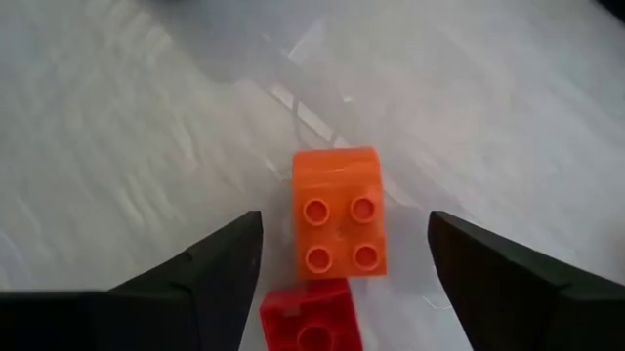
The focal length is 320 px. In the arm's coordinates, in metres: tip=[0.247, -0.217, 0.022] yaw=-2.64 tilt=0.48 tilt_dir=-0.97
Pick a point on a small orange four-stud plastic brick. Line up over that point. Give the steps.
Small orange four-stud plastic brick: at (337, 176)
Where the gripper would land: (342, 228)
Offset right in the picture ≈ -0.002 m
Offset up in the picture ≈ 0.017 m
Picture right, in the arm's axes = (cos(yaw), sin(yaw)) = (cos(-2.64), sin(-2.64)) = (-0.877, -0.481)
Picture up, in the arm's axes = (-sin(yaw), cos(yaw)) = (0.481, -0.877)
Move = offset right * picture right + offset up * picture up = -0.002 * (-0.877, -0.481) + 0.017 * (0.481, -0.877) = (0.010, -0.014) m
Goal = tip + move = (0.247, -0.217) + (0.010, -0.014) = (0.257, -0.231) m
Distance to move = sqrt(0.010^2 + (-0.014)^2) = 0.017 m
Lined up already (within 0.02 m)? 0.017 < 0.02, so yes
